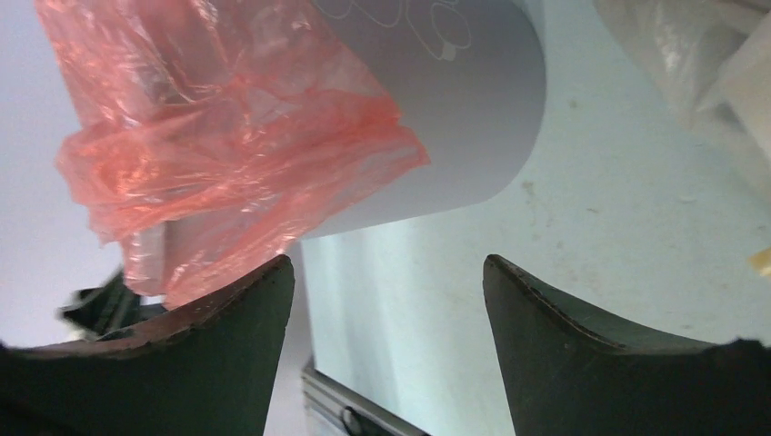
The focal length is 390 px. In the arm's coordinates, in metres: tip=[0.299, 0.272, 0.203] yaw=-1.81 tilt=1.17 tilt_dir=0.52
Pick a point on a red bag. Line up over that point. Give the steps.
Red bag: pixel (227, 137)
Where the gripper would land: (640, 219)
Offset right in the picture ≈ -0.030 m
Offset up in the picture ≈ 0.046 m
Picture right, in the arm's axes = (cos(yaw), sin(yaw)) = (cos(-1.81), sin(-1.81)) = (-0.237, -0.972)
Picture up, in the arm's axes = (-sin(yaw), cos(yaw)) = (0.972, -0.237)
Move = offset right · picture right + offset up · picture up = -0.030 · (-0.237, -0.972) + 0.046 · (0.972, -0.237) = (0.052, 0.018) m
New position = tip + move = (0.299, 0.272) + (0.052, 0.018) = (0.351, 0.290) m
Length of the move = √(0.052² + 0.018²) = 0.055 m
Lined up before the move (within 0.02 m)? 0.055 ≥ 0.02, so no
